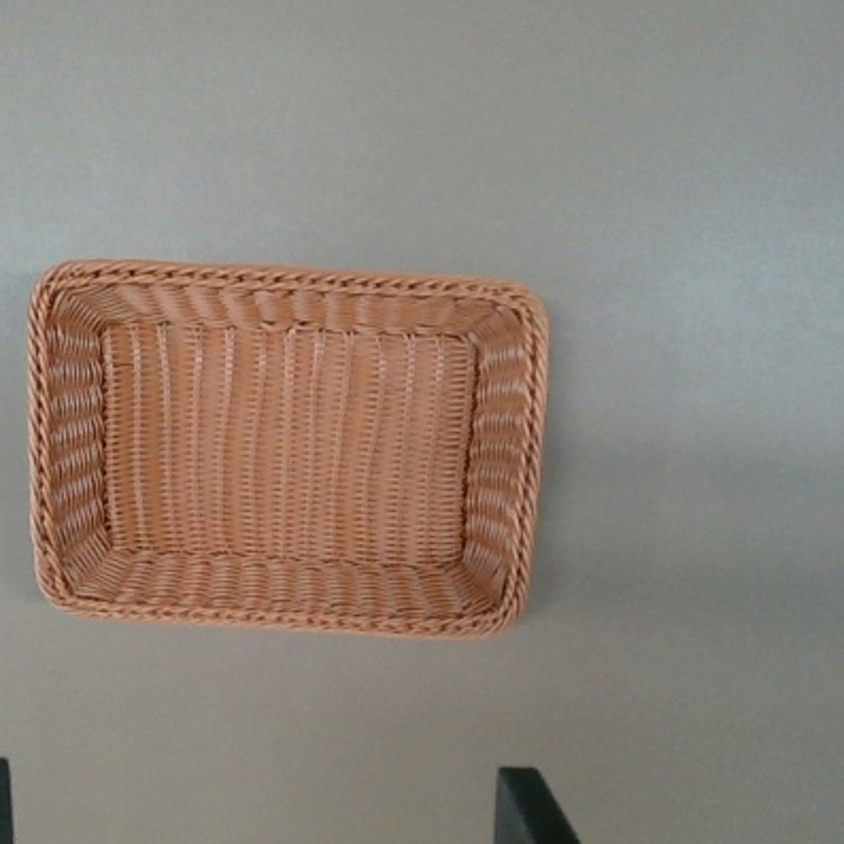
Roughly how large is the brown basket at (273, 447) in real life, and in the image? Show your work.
Actual size ≈ 34.4 cm
Edge pixels: (30, 434), (538, 461)
Apparent size = √((538 − 30)² + (461 − 434)²) = 509 px
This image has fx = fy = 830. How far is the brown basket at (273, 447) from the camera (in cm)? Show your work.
Depth = focal length × actual size ÷ apparent size = 830 × 34.4 ÷ 509 = 56.1 cm
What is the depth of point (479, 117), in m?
0.57
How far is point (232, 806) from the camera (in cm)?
67.1
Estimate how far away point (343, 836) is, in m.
0.67
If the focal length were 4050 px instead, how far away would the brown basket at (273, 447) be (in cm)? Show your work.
Depth = focal length × actual size ÷ apparent size = 4050 × 34.4 ÷ 509 = 273.7 cm
